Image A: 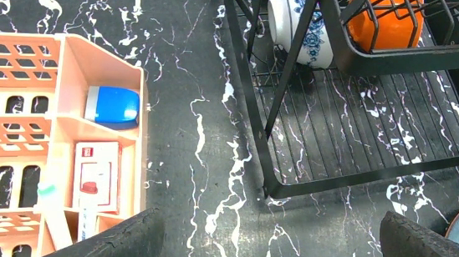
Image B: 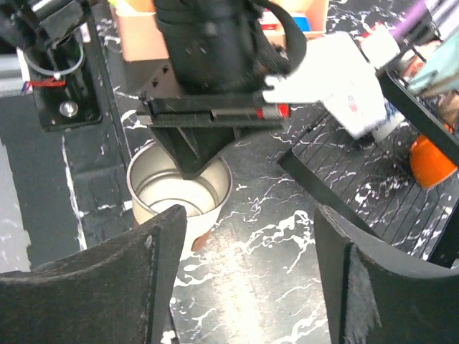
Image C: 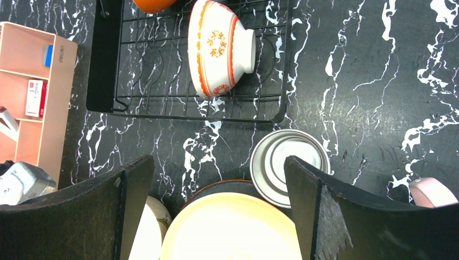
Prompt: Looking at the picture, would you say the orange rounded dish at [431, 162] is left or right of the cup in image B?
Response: Right

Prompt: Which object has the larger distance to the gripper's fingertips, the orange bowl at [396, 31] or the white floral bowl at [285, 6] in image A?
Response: The orange bowl

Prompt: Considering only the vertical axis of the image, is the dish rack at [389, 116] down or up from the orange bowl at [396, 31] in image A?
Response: Down

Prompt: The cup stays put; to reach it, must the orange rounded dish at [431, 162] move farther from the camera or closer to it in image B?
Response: Closer

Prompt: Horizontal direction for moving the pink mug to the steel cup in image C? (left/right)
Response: Left

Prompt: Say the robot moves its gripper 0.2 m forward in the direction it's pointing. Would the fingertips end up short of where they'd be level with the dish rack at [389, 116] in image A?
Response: Yes

